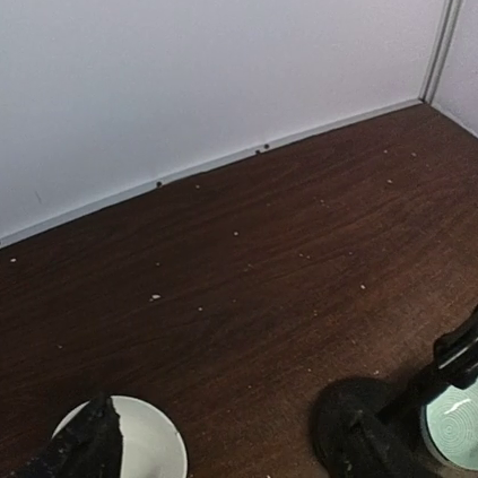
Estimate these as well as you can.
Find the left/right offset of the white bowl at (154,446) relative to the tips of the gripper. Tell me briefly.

Estimate: 6.0 centimetres left.

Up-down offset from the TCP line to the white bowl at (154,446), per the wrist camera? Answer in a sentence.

Move 21.4 centimetres down.

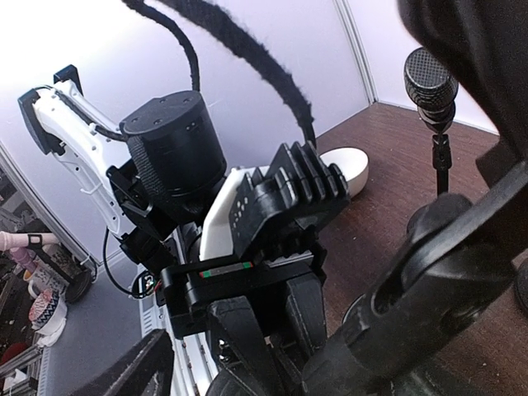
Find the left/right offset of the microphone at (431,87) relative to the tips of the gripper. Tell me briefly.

Estimate: 11.0 centimetres right.

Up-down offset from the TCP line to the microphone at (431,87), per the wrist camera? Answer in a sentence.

Move 9.2 centimetres up.

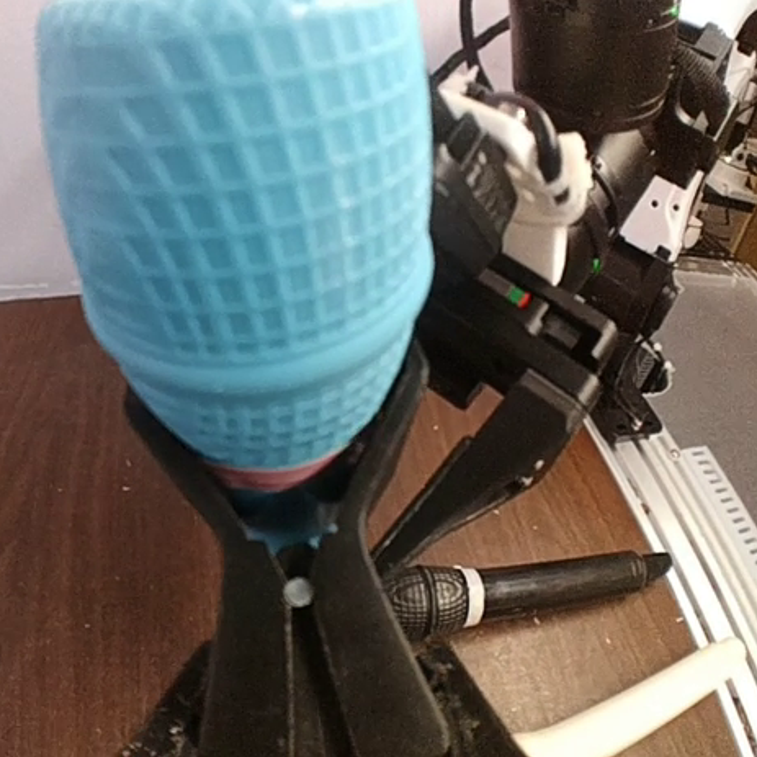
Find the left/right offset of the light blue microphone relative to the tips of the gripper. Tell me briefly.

Estimate: 0.9 centimetres left.

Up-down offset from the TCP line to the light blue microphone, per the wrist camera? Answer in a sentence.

Move 8.8 centimetres up.

